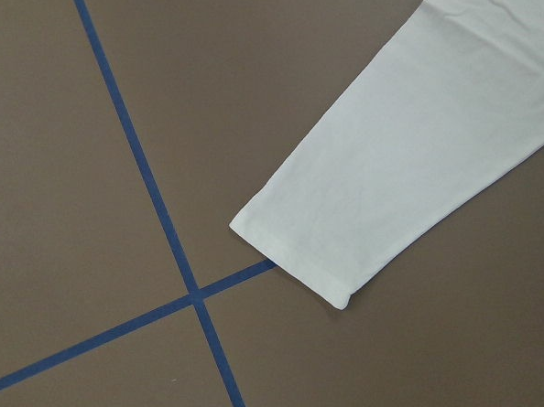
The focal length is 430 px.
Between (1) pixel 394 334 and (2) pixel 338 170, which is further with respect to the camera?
(2) pixel 338 170

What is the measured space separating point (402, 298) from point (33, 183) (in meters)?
0.372

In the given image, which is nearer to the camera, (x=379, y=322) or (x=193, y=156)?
(x=379, y=322)

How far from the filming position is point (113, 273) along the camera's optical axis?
15.78 inches

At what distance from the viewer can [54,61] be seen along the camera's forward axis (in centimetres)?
44.3

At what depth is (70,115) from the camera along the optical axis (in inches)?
16.99

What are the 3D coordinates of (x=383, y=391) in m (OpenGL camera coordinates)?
(0.097, -0.164, -0.371)

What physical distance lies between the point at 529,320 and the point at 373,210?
165 millimetres

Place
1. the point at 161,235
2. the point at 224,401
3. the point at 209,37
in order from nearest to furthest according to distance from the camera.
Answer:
the point at 224,401, the point at 161,235, the point at 209,37

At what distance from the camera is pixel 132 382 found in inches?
15.07

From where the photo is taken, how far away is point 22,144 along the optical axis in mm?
429

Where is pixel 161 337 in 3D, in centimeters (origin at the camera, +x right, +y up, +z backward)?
(-10.1, -12.3, -38.8)

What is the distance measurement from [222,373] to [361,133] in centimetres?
25.7

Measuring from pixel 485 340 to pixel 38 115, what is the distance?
0.479m

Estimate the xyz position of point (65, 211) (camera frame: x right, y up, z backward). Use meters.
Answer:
(-0.202, -0.008, -0.414)

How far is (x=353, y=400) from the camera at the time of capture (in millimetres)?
371

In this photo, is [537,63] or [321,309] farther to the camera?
[537,63]

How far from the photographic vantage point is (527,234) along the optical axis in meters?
0.388

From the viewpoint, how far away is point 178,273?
1.305 ft

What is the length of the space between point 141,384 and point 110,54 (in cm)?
32.8

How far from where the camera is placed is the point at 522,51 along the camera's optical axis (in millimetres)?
418

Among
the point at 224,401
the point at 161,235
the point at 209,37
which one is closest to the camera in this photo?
the point at 224,401

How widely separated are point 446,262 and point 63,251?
1.176 feet
